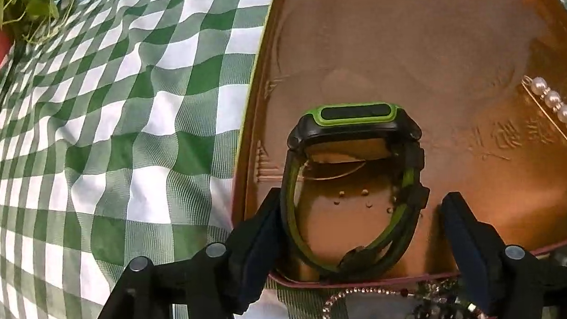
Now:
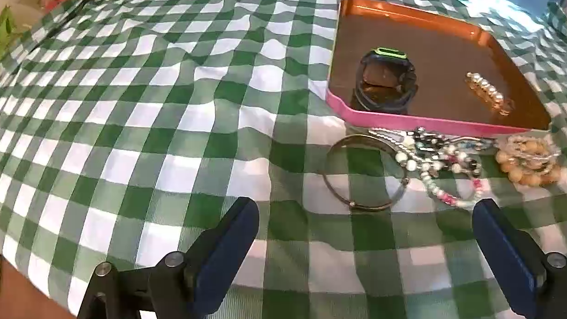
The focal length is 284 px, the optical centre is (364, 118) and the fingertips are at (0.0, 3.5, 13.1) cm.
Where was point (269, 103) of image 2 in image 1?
[160, 250]
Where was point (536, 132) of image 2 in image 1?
out of view
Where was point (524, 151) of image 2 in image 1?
out of view
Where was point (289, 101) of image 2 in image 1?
[183, 245]
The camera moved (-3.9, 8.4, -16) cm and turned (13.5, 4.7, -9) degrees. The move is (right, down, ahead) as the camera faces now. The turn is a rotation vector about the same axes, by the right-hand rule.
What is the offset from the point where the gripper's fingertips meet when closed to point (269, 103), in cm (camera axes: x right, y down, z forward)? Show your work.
In image 1: (160, 250)
Lens distortion: too large to triangulate
Estimated depth: about 23.3 cm
Right of the camera: about -8.1 cm
Down from the camera: about -1.3 cm
Offset = (right, down, depth) - fingertips = (-8.1, -1.3, 23.3) - (0.0, 3.5, 13.1) = (-8.1, -4.8, 10.2) cm
Between the fingers? no
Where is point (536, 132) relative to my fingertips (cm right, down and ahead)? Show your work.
In image 1: out of view, so can't triangulate
Estimated depth: about 25.4 cm
Right of the camera: about 17.8 cm
Down from the camera: about 1.4 cm
Offset = (right, down, depth) - fingertips = (17.8, 1.4, 25.4) - (0.0, 3.5, 13.1) = (17.8, -2.1, 12.3) cm
Between the fingers? no
